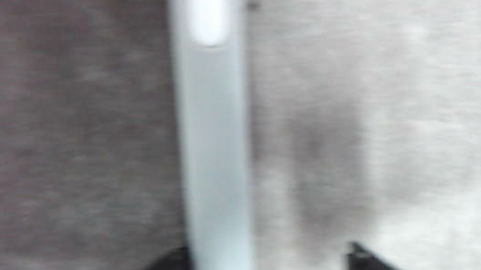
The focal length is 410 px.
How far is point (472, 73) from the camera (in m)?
0.17
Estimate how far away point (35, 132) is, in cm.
11.9
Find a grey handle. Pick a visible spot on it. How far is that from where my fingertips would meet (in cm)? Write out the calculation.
Where the fingertips would meet: at (269, 256), depth ≈ 13.3 cm
Grey handle: at (213, 183), depth ≈ 12.1 cm
Ahead = object depth − fingertip depth = 12.1 − 13.3 = -1.2 cm
Right of the fingertips ≈ -1.7 cm
Down from the fingertips ≈ -2.4 cm
Distance = √(ahead² + right² + down²) = √((-1.2)² + (-1.7)² + (-2.4)²) = 3.2 cm
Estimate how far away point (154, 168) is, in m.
0.13
